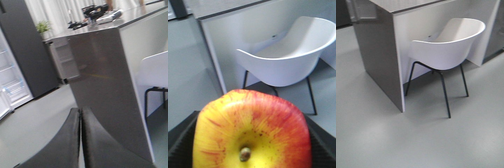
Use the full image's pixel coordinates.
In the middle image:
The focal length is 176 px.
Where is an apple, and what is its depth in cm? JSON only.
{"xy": [252, 132], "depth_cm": 9.5}
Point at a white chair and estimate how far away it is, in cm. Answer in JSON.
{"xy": [289, 60], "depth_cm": 82.2}
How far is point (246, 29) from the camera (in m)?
1.141
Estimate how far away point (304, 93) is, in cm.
161.3
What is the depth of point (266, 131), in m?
0.095
